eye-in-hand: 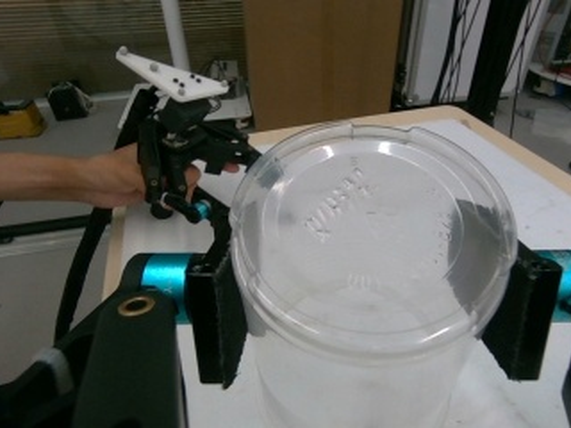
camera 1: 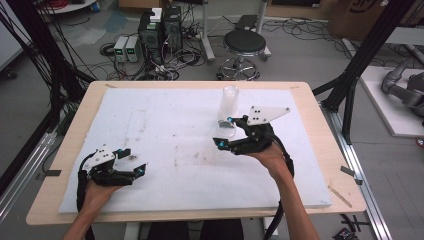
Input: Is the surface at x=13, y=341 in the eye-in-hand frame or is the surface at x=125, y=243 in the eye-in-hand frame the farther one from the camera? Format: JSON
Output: {"estimate": "surface at x=13, y=341 in the eye-in-hand frame"}
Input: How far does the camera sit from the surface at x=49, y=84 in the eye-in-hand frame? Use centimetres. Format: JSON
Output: {"estimate_cm": 220.1}
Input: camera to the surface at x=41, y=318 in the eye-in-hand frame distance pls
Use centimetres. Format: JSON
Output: {"estimate_cm": 109.9}
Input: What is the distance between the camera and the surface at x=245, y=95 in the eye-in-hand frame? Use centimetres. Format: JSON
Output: {"estimate_cm": 219.7}
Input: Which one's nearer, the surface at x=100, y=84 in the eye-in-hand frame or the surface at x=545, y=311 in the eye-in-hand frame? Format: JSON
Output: {"estimate": "surface at x=545, y=311 in the eye-in-hand frame"}
